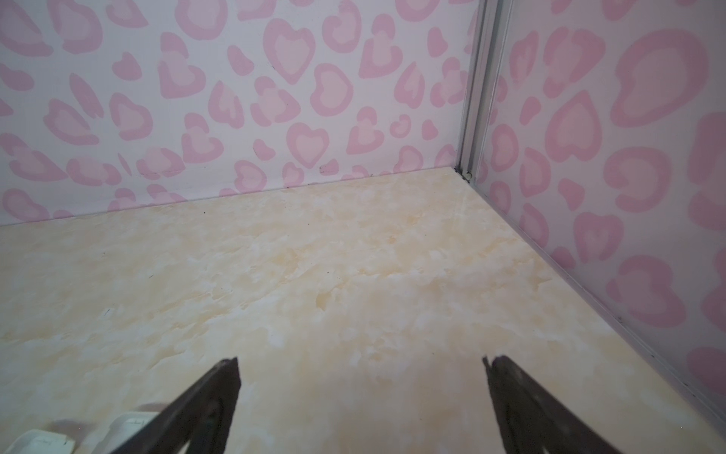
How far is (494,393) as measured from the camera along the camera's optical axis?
90 mm

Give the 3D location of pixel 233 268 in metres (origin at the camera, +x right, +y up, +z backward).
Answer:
(-0.149, -0.045, -0.298)

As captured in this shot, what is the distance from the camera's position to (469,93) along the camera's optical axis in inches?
17.01

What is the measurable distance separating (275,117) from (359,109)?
0.140m

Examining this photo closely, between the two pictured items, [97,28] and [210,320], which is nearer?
[210,320]

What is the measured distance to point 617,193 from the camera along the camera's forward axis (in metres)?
0.261

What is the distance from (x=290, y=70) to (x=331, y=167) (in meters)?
0.158

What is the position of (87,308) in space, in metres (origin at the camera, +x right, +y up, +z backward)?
(-0.287, -0.079, -0.266)

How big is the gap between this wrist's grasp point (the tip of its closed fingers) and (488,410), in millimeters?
135

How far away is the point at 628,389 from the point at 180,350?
0.348 metres

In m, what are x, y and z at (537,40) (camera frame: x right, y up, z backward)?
(0.228, 0.227, -0.328)

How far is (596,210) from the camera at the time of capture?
28.3cm

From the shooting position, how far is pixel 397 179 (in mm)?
441

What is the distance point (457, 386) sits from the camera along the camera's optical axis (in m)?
0.186

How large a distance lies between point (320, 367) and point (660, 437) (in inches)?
8.73

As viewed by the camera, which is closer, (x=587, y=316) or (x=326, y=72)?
(x=587, y=316)

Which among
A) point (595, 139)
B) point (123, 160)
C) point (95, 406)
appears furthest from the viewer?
point (123, 160)

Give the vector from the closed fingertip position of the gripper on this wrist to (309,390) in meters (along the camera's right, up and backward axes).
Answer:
(-0.037, -0.064, -0.096)

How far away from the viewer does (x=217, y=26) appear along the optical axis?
351 millimetres

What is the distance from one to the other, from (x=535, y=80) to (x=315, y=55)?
1.019ft

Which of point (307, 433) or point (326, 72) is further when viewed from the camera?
point (326, 72)

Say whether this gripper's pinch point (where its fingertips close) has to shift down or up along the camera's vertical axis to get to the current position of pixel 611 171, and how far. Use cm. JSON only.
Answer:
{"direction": "up", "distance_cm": 10.6}

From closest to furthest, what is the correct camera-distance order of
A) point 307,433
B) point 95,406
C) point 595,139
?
point 307,433, point 95,406, point 595,139

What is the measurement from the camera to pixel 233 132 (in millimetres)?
424

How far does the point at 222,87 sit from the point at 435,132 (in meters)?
0.363

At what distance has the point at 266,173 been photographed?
0.467 metres

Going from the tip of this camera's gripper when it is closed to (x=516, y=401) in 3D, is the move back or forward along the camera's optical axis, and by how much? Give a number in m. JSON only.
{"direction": "back", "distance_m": 0.018}
